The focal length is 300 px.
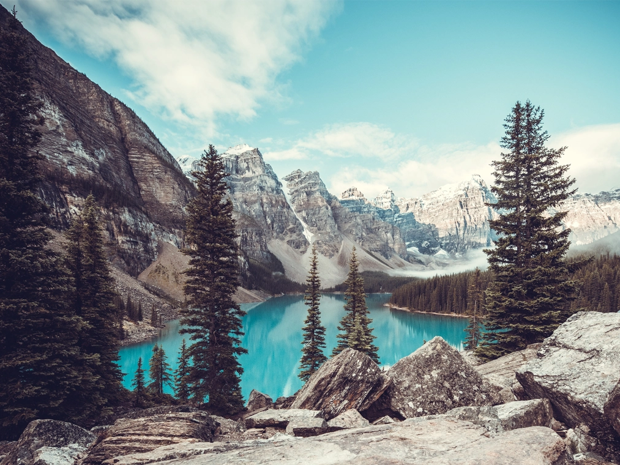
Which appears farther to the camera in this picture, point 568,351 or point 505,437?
point 568,351

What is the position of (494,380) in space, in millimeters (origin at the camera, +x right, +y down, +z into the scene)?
(6337, 4996, 9377)

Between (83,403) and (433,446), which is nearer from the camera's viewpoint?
(433,446)

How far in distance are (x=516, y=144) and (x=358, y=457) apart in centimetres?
1764

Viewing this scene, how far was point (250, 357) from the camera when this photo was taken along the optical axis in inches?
2500

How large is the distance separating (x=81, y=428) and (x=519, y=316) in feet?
59.3

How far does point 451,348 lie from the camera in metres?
9.47

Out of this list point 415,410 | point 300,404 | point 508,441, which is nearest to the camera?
point 508,441

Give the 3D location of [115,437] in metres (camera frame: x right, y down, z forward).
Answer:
(-4.20, 4.58, 7.31)

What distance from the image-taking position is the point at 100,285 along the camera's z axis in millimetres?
22512

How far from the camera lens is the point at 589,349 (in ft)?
20.9

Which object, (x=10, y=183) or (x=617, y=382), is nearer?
(x=617, y=382)

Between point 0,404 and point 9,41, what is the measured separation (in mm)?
14731

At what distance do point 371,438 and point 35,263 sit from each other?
15.2m

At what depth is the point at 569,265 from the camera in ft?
44.6

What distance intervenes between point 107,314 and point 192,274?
7.67 metres

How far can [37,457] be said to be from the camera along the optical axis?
713cm

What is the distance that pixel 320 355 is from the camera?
28273 millimetres

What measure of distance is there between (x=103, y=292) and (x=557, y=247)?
28.2 metres

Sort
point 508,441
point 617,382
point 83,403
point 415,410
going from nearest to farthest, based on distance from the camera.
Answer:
point 508,441 < point 617,382 < point 415,410 < point 83,403

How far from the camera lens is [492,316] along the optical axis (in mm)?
15402

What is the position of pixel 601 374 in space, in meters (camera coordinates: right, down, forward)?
(6.21, 3.00, 5.58)

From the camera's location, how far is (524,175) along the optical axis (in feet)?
49.3
